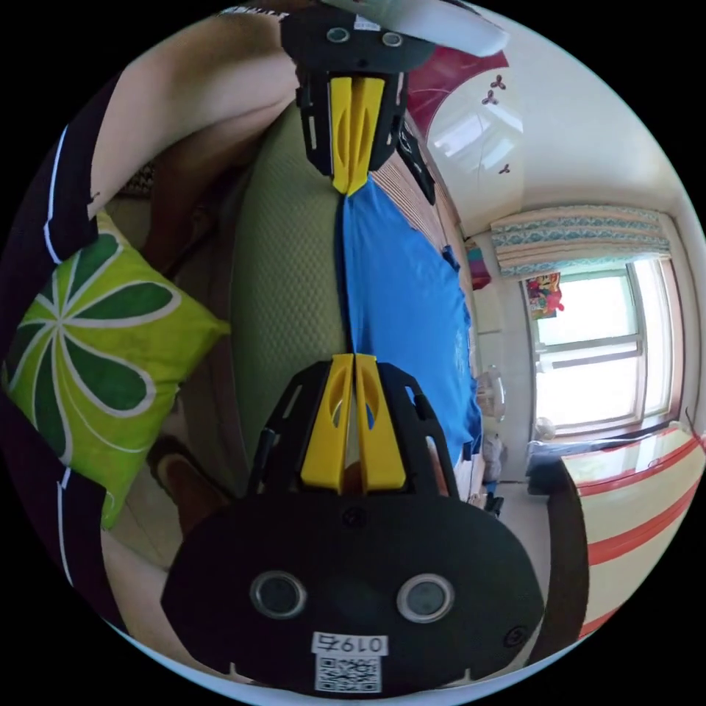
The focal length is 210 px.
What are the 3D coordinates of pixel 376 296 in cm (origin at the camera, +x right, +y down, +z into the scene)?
(3.3, -10.2, 33.3)

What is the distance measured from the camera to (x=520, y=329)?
7.510 ft

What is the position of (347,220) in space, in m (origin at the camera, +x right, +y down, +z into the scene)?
(-0.015, -0.225, 0.297)

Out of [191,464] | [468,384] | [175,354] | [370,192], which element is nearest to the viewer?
[175,354]

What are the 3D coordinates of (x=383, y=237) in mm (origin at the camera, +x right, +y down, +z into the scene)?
(54, -241, 369)

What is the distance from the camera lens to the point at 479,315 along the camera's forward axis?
2589mm

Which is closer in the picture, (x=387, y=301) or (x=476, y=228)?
(x=387, y=301)

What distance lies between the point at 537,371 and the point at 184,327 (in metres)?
3.486

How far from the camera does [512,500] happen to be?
6.593 feet

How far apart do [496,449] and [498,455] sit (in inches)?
5.75

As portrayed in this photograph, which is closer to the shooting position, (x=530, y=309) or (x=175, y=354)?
(x=175, y=354)

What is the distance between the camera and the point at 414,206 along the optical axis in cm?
56.7

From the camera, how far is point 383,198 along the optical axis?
1.239ft

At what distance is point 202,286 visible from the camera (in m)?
0.719

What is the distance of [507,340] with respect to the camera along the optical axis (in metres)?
2.397

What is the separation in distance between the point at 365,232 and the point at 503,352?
2.923 m

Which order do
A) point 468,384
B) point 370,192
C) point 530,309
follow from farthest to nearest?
point 530,309
point 468,384
point 370,192

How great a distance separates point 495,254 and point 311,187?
315.9 centimetres

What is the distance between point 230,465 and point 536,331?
3.646 metres

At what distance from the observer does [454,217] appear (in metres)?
2.021

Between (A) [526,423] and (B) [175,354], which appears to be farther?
(A) [526,423]

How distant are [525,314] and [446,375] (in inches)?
105.86

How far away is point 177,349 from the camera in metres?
0.241
